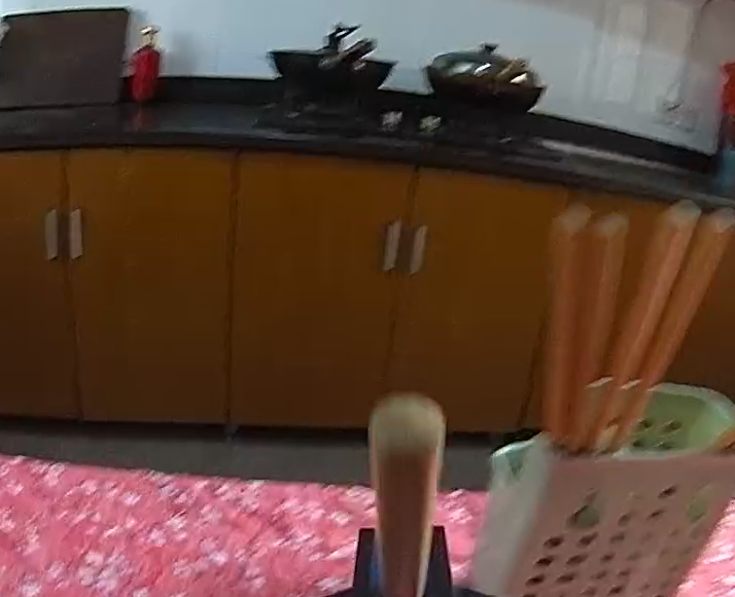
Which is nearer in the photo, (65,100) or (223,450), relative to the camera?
(223,450)

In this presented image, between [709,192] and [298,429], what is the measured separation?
128.4 centimetres

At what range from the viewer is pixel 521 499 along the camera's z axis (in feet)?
0.91

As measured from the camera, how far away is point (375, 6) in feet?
5.72

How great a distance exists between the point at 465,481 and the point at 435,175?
741mm

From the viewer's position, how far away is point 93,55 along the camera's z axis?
5.340 feet

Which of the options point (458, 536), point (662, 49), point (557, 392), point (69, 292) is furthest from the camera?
point (662, 49)

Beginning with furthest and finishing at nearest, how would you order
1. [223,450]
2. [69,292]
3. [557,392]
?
[223,450] > [69,292] > [557,392]

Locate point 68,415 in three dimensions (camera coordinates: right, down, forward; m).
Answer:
(-0.764, 0.273, 1.464)

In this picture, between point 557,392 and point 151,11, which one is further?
point 151,11

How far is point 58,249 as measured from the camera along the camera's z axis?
1.31 metres

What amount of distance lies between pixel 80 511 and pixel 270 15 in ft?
5.46

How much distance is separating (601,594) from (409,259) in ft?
3.80

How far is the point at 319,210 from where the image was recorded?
53.78 inches

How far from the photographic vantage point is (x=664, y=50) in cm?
186.7

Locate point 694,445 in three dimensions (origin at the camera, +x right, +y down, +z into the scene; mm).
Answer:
(183, 78, 314)

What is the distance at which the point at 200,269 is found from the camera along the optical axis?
137.7cm

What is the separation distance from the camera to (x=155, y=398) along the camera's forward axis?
4.848 ft

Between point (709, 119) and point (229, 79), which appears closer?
point (229, 79)

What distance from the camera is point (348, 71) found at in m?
1.41

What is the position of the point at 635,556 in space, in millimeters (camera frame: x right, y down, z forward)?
(142, 133, 292)

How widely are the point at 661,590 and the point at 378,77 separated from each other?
1.40 metres

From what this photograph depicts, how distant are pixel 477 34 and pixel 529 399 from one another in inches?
43.32
